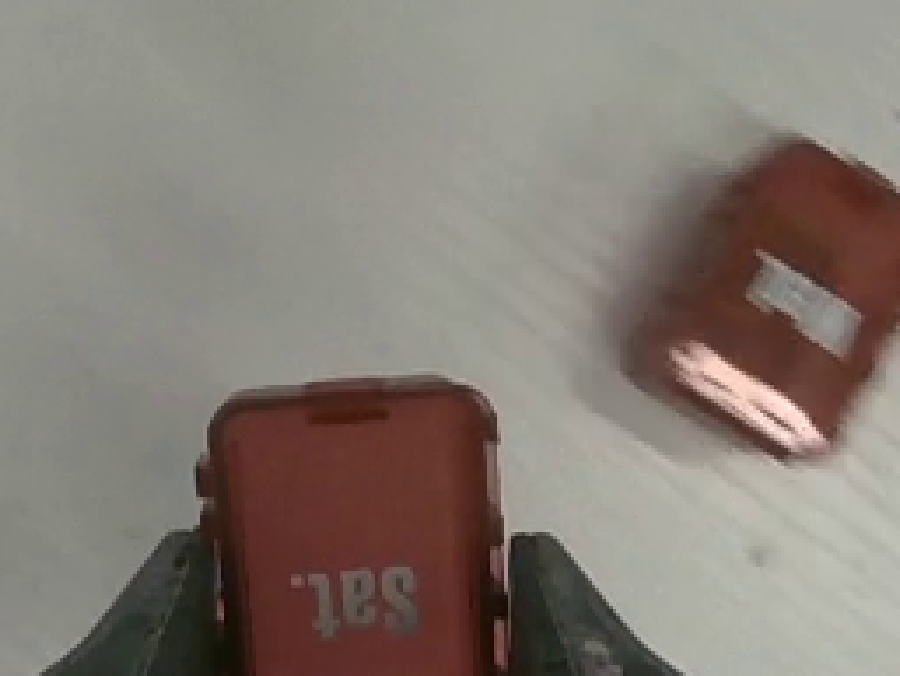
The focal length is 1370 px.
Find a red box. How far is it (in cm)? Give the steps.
Location: (348, 488)
Opposite edges: (222, 589), (498, 571)
Size in the image = √((498 − 222)² + (589 − 571)²) = 277 px
Physical size ≈ 2.7 cm
Distance from the camera = focal length × physical size / size in the image = 1370 × 2.7 / 277 = 13.4 cm
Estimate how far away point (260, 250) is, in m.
0.198
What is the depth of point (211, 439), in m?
0.134
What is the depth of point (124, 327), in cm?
19.5
